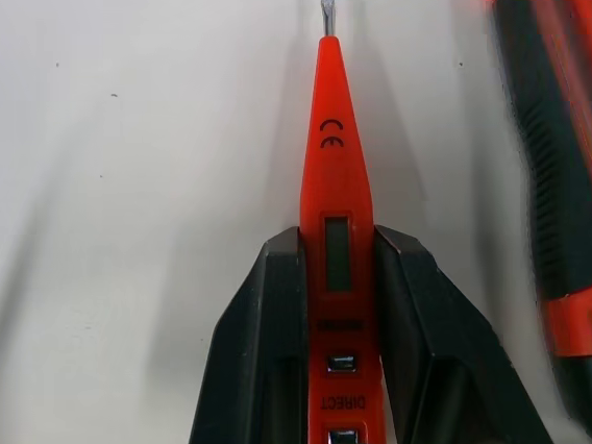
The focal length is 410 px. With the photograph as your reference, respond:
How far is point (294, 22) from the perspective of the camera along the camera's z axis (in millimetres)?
119

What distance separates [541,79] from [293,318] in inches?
3.26

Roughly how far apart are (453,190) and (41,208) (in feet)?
0.361

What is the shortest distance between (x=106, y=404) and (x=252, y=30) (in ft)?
0.351

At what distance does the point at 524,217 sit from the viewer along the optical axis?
0.103 m

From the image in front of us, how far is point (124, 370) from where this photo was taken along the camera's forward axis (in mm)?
100

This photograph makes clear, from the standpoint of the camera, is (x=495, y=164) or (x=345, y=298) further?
(x=495, y=164)

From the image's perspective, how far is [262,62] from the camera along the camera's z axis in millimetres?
117

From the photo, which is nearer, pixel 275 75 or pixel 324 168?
pixel 324 168

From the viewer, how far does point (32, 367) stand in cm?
10.2

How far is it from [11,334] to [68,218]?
1.26 inches

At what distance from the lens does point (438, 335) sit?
6.2 cm

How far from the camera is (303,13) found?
0.119 meters

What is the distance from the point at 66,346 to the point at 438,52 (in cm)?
12.5

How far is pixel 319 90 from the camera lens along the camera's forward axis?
3.82 inches

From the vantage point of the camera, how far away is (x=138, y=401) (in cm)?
9.8

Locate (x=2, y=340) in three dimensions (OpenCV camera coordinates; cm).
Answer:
(-7.4, 3.0, 10.4)

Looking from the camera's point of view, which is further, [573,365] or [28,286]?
[28,286]

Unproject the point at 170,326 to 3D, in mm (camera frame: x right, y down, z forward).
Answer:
(-31, 26, 101)

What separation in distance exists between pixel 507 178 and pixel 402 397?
66mm

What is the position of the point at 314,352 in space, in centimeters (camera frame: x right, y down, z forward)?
(0.4, 2.6, 8.3)
